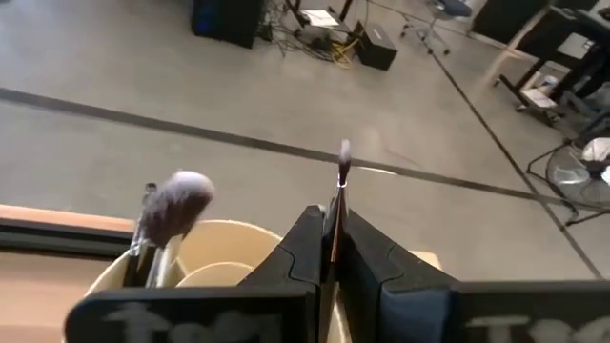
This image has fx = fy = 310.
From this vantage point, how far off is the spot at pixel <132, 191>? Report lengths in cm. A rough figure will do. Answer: 125 cm
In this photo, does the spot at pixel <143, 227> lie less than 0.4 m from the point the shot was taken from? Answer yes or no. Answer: yes
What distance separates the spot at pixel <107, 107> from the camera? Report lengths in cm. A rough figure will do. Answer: 150 cm
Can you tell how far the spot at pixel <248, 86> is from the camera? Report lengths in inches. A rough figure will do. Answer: 79 in
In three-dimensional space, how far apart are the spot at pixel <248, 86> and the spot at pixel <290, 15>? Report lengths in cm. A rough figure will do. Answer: 140 cm
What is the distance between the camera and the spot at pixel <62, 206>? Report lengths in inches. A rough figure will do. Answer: 44 in
